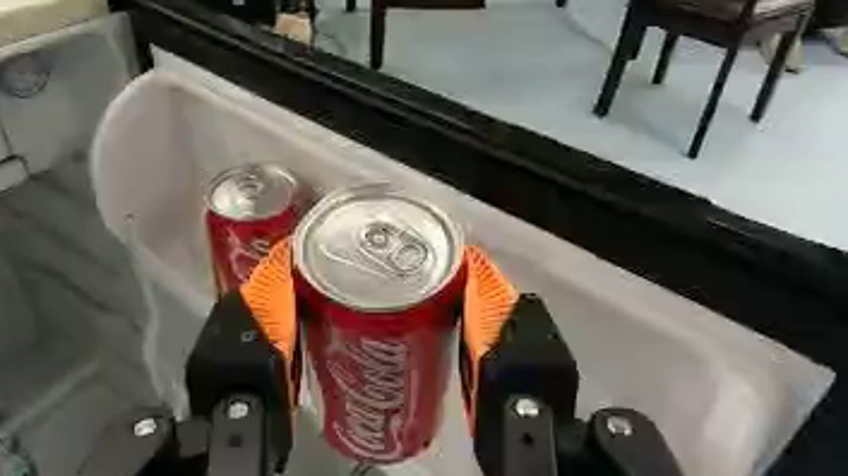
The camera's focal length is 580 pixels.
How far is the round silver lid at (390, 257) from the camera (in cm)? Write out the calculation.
Real size ≈ 5.1 cm
Endpoints: (308, 216), (446, 285)
Size in pixels = √((446 − 308)² + (285 − 216)²) = 154 px
Distance = focal length × real size ÷ size in pixels = 580 × 5.1 ÷ 154 = 19.2 cm
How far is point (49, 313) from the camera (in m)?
0.76
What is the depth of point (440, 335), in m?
0.19
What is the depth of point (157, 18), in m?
0.38
